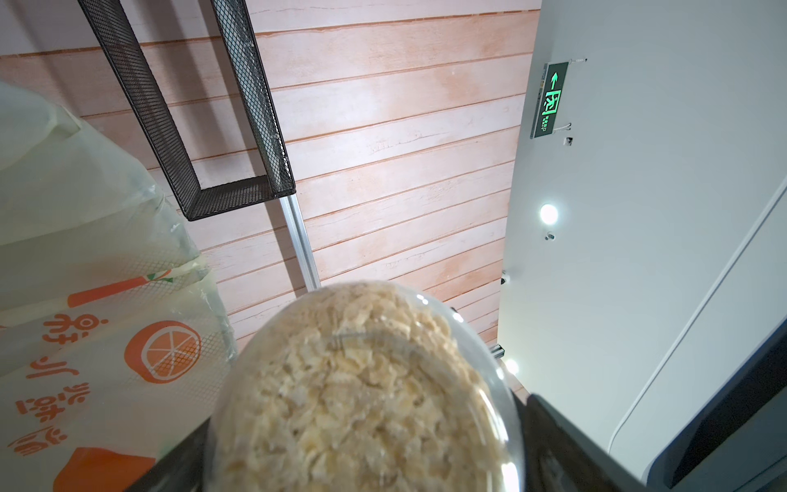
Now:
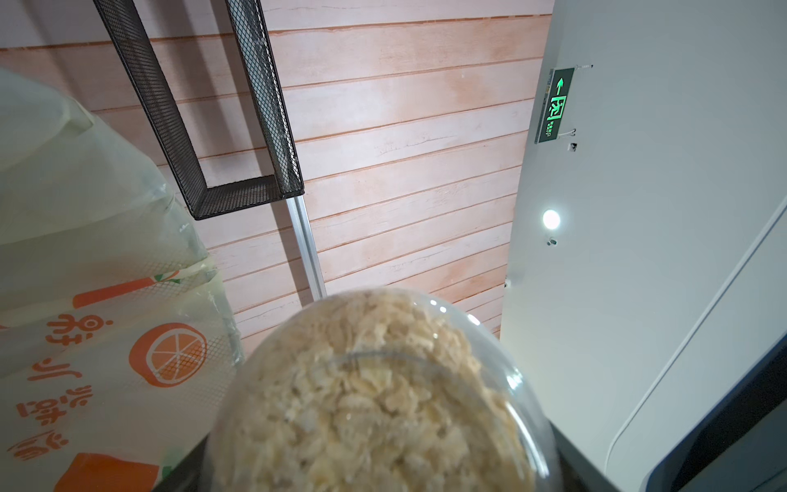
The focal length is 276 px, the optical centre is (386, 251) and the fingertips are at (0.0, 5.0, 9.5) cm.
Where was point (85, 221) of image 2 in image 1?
[77, 222]
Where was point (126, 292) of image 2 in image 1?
[119, 291]
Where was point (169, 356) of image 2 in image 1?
[164, 353]
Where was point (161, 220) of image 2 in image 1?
[152, 221]
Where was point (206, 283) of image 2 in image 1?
[198, 281]
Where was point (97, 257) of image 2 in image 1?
[89, 257]
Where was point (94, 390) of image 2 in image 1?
[92, 388]
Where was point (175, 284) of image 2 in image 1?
[168, 283]
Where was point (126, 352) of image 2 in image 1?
[121, 350]
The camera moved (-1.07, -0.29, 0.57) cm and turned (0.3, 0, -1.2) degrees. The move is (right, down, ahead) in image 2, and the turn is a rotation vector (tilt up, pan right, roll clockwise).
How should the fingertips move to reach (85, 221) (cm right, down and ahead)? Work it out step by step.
In image 1: (77, 222)
Lens distortion: small
Corrected for the turn = (77, 222) rotated by (-0.3, 0, 1.2) degrees = (78, 217)
Shift in x = 78 - 85 = -7 px, too small to triangulate
Depth by eye ≈ 15.4 cm
Right of the camera = (x - centre x) · depth / focal length = (85 - 386) · 15.4 / 276 = -16.8 cm
Down from the camera = (y - centre y) · depth / focal length = (221 - 251) · 15.4 / 276 = -1.7 cm
Offset = (right, down, depth) - fingertips = (-16.8, -1.7, 15.4) - (0.0, 5.0, 9.5) = (-16.8, -6.7, 5.9) cm
If I closed now, would that point be between the fingertips? no
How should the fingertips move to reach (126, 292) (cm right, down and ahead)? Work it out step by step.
In image 1: (119, 291)
Lens distortion: small
Corrected for the turn = (119, 291) rotated by (-0.3, 0, 1.2) degrees = (118, 287)
Shift in x = 118 - 126 = -8 px, too small to triangulate
Depth by eye ≈ 19.6 cm
Right of the camera ≈ -18.6 cm
Down from the camera ≈ 2.7 cm
Offset = (right, down, depth) - fingertips = (-18.6, 2.7, 19.6) - (0.0, 5.0, 9.5) = (-18.6, -2.3, 10.1) cm
If I closed now, would that point be between the fingertips? no
